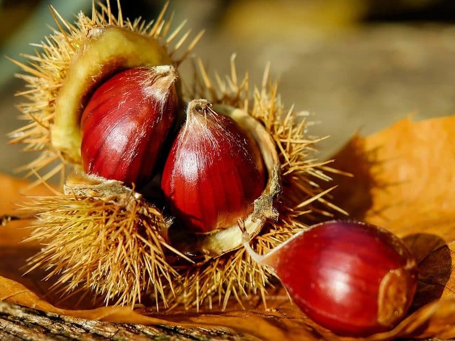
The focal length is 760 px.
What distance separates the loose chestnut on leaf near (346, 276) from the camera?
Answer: Approximately 15.0 cm
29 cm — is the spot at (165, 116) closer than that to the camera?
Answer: Yes
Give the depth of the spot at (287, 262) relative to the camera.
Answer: Approximately 15.9 cm
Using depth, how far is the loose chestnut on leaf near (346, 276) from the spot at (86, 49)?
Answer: Approximately 8.2 cm
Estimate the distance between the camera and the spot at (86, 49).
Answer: Approximately 17.7 cm
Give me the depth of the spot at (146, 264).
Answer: Approximately 16.7 cm
